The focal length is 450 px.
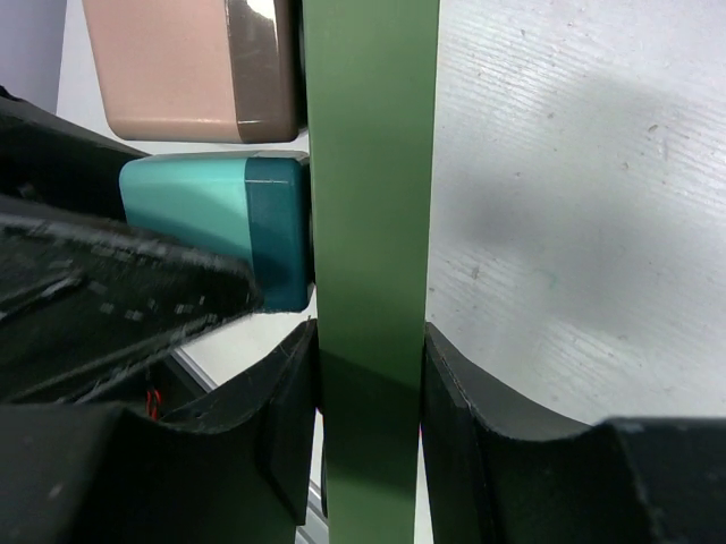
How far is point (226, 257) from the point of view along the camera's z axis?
0.10m

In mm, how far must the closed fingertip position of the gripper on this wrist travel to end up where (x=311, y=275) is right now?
41

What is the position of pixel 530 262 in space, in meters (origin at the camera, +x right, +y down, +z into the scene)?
(0.082, -0.009, 0.230)

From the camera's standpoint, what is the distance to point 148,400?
42.7cm

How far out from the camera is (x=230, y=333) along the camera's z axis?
375 millimetres

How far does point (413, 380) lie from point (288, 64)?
83 mm

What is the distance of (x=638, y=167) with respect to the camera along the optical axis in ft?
0.65

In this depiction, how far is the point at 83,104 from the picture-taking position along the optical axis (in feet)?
1.50

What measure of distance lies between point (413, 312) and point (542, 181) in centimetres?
14.3

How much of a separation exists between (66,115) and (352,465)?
1.743 ft

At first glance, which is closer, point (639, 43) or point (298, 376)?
point (298, 376)

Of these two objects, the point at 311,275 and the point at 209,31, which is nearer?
the point at 209,31

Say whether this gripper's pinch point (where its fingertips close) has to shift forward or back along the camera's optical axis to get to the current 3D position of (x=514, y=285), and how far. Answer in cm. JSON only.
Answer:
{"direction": "forward", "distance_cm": 8.7}

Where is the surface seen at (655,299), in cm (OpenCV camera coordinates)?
(12.9, 0.9, 20.1)

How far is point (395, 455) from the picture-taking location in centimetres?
13.1

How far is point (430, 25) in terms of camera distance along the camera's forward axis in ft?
0.29

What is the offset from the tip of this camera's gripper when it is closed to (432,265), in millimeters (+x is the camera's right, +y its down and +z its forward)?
(37, -26, 112)

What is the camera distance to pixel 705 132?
0.602ft

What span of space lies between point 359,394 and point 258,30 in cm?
9.1

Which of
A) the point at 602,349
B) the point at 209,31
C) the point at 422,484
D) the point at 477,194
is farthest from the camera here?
the point at 422,484

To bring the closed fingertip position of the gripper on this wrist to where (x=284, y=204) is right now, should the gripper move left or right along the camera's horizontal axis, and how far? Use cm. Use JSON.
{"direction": "left", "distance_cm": 1.9}

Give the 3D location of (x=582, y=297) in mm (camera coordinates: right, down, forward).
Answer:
(103, 9, 218)

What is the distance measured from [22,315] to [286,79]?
0.07 metres

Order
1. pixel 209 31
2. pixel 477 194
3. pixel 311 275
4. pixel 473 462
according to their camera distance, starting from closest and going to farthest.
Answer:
pixel 473 462 → pixel 209 31 → pixel 311 275 → pixel 477 194

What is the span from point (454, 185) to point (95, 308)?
0.640 ft

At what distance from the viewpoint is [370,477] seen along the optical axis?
134 millimetres

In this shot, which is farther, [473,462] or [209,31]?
[209,31]
